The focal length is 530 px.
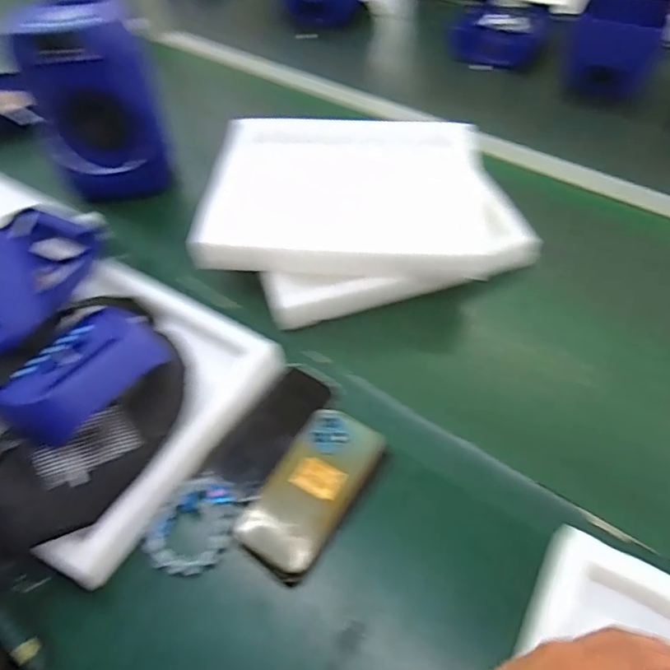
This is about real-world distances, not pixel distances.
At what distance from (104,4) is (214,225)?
39.0 cm

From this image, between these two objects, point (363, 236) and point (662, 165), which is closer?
point (363, 236)

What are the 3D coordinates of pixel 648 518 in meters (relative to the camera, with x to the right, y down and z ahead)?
(0.430, 0.253, 0.729)

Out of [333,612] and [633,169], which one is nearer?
[333,612]

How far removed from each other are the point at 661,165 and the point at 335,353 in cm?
81.1

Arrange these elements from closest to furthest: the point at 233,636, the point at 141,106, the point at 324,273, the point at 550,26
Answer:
the point at 233,636
the point at 324,273
the point at 141,106
the point at 550,26

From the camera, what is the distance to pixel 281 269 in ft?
2.18

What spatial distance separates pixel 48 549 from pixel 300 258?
1.317ft

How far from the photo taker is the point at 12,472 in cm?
45.8

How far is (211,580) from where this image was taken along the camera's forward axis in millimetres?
485

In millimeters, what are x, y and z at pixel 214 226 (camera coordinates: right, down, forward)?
(-153, -137, 672)

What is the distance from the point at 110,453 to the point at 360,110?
0.77 meters

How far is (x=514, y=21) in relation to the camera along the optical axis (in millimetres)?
1132

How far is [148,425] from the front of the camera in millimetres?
527

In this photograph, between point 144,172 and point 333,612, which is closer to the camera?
point 333,612

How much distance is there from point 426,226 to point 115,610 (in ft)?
1.83

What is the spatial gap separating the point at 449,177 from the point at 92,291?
0.50 m

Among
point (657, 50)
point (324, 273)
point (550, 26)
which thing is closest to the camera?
point (324, 273)

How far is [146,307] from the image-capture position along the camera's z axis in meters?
0.66

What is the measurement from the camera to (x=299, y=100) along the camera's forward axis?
38.91 inches

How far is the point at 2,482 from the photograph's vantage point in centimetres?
45.3

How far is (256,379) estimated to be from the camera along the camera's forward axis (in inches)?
23.02

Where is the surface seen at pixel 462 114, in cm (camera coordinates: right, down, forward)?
(28.6, -49.5, 119.3)
